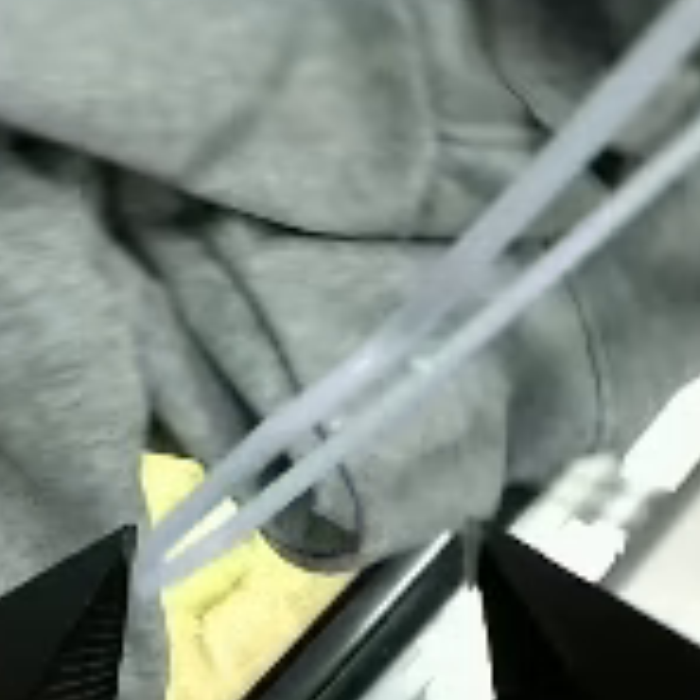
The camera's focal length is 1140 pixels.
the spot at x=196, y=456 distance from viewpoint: 31.1 centimeters.
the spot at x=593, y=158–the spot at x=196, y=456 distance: 15.0 centimeters.
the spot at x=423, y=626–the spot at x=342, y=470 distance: 7.2 centimeters.
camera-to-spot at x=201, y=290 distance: 30.9 centimeters.
